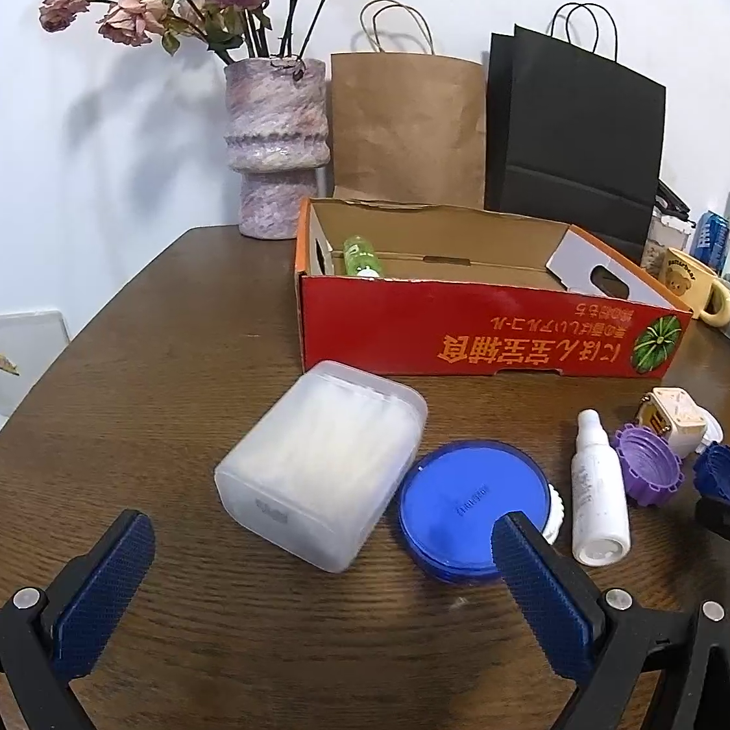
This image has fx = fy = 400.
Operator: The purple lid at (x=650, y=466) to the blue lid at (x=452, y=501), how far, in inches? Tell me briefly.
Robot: ~5.5 in
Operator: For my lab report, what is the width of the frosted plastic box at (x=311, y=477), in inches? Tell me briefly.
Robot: That'd be about 2.5 in.
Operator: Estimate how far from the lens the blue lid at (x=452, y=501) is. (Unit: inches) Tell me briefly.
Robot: Depth: 6.0 in.
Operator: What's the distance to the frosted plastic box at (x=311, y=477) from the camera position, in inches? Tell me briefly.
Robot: Around 5.7 in.
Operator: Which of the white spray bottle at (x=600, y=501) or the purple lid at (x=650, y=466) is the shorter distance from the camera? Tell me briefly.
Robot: The white spray bottle, it seems.
